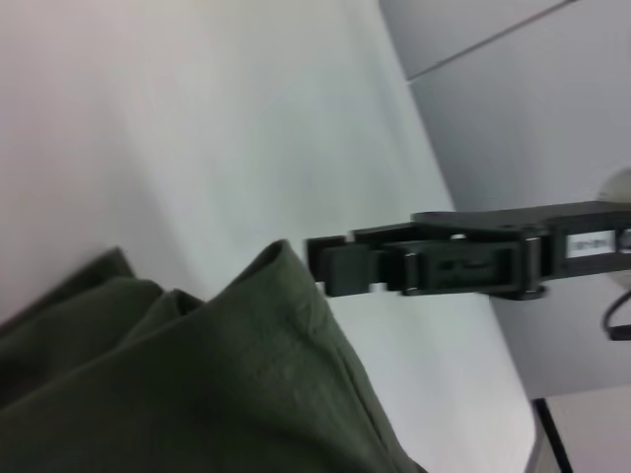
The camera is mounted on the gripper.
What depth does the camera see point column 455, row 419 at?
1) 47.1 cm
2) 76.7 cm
1) 47.1 cm
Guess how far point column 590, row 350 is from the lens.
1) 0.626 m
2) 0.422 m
1) 0.626 m
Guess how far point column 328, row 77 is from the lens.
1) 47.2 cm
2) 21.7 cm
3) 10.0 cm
1) 47.2 cm
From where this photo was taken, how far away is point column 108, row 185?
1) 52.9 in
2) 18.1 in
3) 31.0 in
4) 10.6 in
4) 10.6 in
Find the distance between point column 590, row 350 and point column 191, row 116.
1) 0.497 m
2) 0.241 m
1) 0.497 m
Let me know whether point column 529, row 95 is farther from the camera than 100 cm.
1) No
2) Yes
1) No
